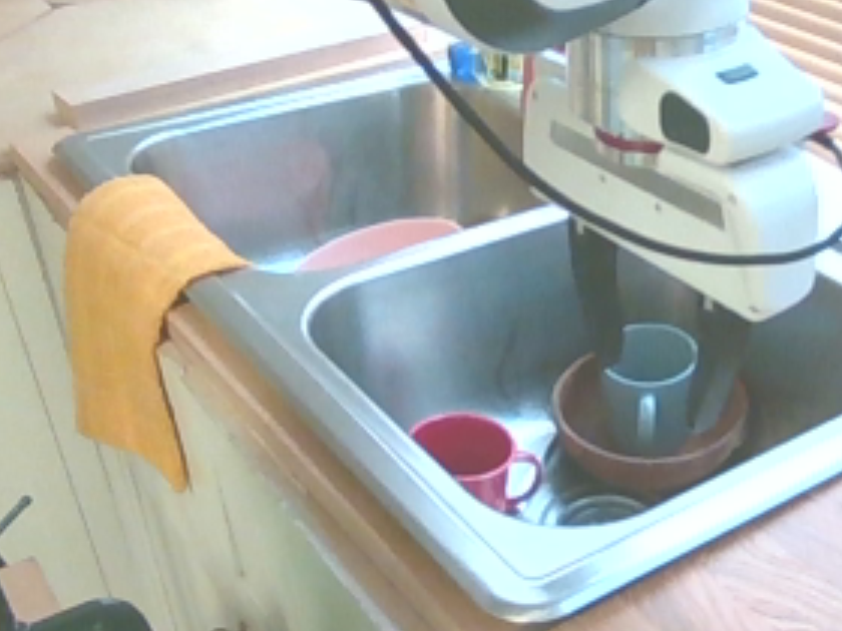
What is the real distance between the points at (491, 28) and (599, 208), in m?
0.184
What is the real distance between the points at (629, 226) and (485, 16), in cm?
18.2
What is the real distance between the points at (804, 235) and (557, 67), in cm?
17.7
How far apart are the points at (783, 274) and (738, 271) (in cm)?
2.2
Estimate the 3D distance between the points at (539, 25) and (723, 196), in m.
0.130
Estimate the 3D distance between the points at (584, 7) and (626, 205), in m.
0.159
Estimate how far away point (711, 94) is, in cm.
52.3
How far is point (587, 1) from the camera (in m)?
0.469
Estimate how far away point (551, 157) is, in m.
0.662
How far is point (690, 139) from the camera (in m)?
0.531
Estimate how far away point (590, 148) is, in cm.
63.1
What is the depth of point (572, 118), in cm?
63.4
